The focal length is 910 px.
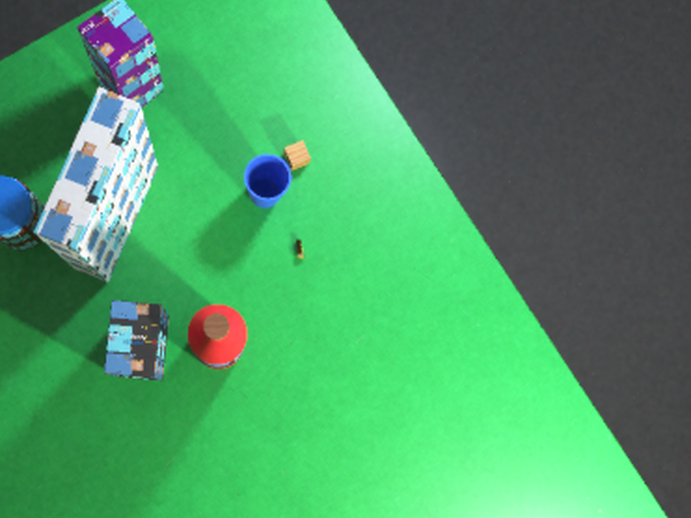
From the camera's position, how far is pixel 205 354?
113.0cm

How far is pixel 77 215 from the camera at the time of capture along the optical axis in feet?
3.428

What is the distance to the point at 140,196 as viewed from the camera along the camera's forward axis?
51.72 inches

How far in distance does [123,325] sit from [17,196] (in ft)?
0.763

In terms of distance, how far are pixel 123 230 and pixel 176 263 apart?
0.099m

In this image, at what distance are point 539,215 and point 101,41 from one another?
1366mm

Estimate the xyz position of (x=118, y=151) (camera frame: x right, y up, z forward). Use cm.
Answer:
(-26.8, 12.6, 106.3)

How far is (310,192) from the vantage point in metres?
1.387

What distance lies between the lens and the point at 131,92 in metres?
1.289

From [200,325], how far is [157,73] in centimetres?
40.4

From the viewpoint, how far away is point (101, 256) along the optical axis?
1.200 metres

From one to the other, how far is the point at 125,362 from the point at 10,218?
0.253 meters

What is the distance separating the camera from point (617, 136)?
2.329 m

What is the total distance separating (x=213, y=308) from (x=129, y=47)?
0.354m

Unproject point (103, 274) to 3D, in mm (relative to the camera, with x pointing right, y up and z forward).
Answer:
(-341, -22, 1264)

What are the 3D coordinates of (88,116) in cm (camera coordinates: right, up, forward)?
(-30.4, 16.8, 106.5)

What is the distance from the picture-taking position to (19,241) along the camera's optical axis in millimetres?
1248

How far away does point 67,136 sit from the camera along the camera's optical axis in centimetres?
135.2
